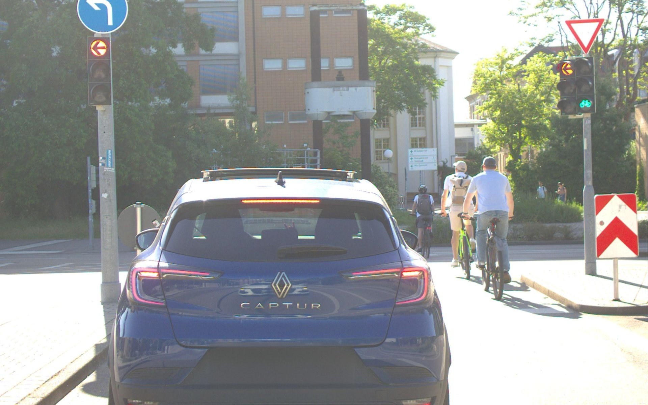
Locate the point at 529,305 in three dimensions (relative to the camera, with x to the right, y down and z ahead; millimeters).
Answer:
(2560, 1313, 14231)

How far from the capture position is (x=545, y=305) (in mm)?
14092

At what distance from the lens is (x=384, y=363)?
563cm

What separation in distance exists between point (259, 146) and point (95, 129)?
1343cm

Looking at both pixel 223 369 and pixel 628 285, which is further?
pixel 628 285

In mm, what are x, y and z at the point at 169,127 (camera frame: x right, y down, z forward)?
(-8342, -3868, 63175)

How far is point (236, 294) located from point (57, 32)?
46.5 m

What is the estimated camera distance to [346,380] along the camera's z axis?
18.4 ft

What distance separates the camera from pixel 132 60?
178ft

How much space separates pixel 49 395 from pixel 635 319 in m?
7.61

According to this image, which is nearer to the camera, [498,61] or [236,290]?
[236,290]

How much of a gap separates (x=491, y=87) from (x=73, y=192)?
32.9 m

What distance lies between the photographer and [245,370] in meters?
5.58

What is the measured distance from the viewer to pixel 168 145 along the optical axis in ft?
179

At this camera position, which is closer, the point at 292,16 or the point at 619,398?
the point at 619,398

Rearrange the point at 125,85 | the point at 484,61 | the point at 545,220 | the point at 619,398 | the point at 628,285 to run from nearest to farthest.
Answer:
the point at 619,398 → the point at 628,285 → the point at 545,220 → the point at 125,85 → the point at 484,61

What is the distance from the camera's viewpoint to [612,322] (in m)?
12.8

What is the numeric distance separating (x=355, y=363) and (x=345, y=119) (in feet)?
203

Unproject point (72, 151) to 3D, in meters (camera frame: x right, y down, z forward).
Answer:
(-10.91, -2.04, 50.60)

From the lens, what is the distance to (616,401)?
8230mm

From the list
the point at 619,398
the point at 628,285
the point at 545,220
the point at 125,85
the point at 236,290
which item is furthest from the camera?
the point at 125,85

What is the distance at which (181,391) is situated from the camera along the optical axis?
18.4ft

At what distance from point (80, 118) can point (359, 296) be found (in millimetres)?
47452
